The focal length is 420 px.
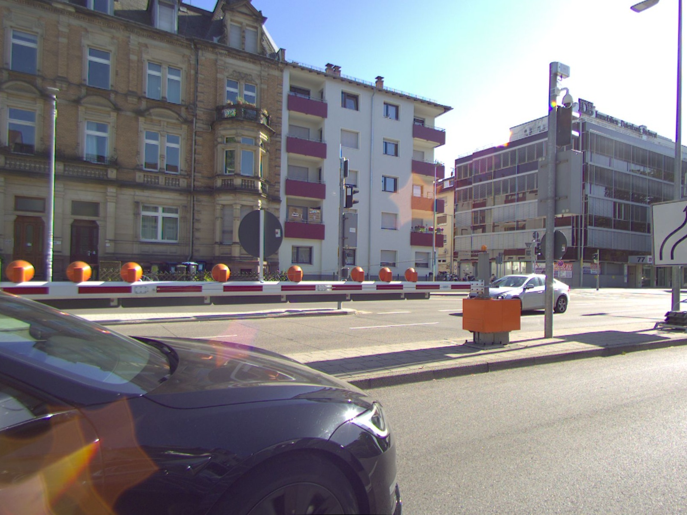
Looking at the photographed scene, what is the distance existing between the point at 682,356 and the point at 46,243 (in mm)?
25973

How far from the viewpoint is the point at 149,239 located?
24.5 meters

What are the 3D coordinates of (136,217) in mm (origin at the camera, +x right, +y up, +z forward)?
(-11737, 2178, 24060)

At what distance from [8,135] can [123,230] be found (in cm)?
685

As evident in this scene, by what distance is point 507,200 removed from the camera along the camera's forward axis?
51.6 meters

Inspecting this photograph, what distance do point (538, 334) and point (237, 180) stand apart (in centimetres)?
2033

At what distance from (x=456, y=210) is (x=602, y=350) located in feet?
178

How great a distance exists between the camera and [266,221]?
27.5 m

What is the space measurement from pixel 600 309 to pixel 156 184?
22.9 metres

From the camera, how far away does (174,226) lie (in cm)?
2566

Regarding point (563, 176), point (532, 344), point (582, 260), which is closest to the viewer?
point (532, 344)

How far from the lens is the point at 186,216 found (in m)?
25.4

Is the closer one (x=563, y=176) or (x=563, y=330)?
(x=563, y=176)

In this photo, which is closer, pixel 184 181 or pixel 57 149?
pixel 57 149

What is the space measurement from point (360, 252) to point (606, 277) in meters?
32.7

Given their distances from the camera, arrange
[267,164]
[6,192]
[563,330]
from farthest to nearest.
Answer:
[267,164]
[6,192]
[563,330]

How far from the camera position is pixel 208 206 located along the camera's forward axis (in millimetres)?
25745

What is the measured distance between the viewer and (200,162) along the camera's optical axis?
83.9ft

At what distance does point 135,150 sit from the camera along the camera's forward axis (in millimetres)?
24096

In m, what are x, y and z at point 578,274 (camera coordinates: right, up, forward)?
(24.60, -1.65, 44.13)

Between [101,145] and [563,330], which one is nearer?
[563,330]

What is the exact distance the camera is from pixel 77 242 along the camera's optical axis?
75.2 ft

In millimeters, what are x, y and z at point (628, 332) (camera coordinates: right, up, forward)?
(5827, -1469, 8607)
